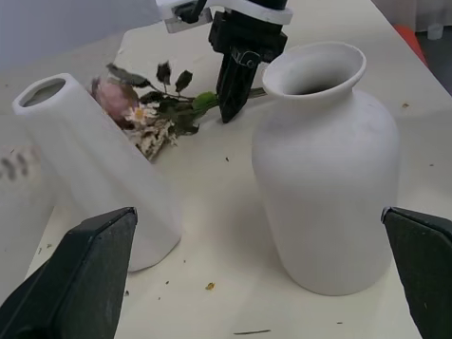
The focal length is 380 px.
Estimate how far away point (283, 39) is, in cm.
33.0
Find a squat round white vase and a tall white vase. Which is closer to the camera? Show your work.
Squat round white vase: at (325, 145), depth: about 17.0 cm
Tall white vase: at (103, 176), depth: about 24.4 cm
Comparison: 17.0 < 24.4
Answer: squat round white vase
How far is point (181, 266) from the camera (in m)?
0.283
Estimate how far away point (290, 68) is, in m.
0.192
